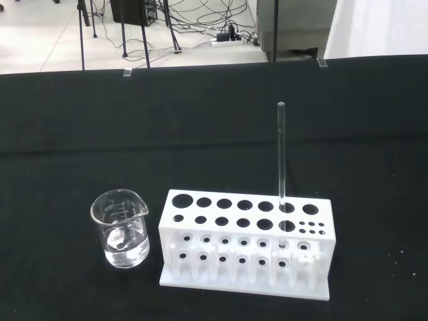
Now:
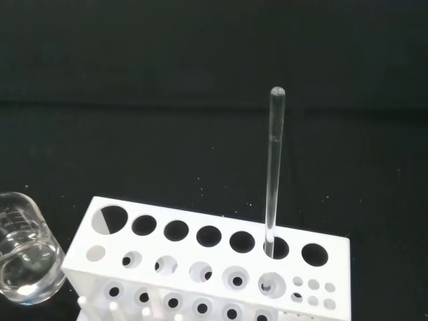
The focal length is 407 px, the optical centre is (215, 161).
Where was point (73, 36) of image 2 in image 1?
[122, 105]
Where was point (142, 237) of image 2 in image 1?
[204, 208]
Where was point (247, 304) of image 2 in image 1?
[273, 237]
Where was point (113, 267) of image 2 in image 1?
[190, 224]
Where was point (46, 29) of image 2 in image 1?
[101, 102]
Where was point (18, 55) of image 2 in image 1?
[85, 121]
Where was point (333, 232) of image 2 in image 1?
hidden
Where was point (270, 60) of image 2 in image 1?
[266, 111]
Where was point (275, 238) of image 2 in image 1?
[286, 203]
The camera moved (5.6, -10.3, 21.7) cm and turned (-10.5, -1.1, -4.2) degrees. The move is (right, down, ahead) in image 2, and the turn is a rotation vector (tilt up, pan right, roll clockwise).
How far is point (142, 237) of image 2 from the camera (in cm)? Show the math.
In image 1: (204, 208)
Lens distortion: small
Without the rotation = (204, 208) rotated by (10.5, 1.1, 4.2) degrees = (211, 133)
Disparity in y = 133 - 237 = -104 px
Pixels from centre = 133 - 161 = -28 px
Depth = (focal length · move down - pixels from centre · move ahead) / disparity = (407 · (-10.3) - (-28) · 21.7) / (-104) = (-4192.1 - (-607.6)) / (-104) = -3584.5 / (-104) = 34.5 cm
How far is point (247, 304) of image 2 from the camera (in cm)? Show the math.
In image 1: (273, 237)
Lens distortion: small
Without the rotation = (273, 237) rotated by (10.5, 1.1, 4.2) degrees = (277, 166)
Disparity in y = 166 - 304 = -138 px
Pixels from centre = 166 - 161 = 5 px
Depth = (focal length · move down - pixels from centre · move ahead) / disparity = (407 · (-10.3) - 5 · 21.7) / (-138) = (-4192.1 - 108.5) / (-138) = -4300.6 / (-138) = 31.2 cm
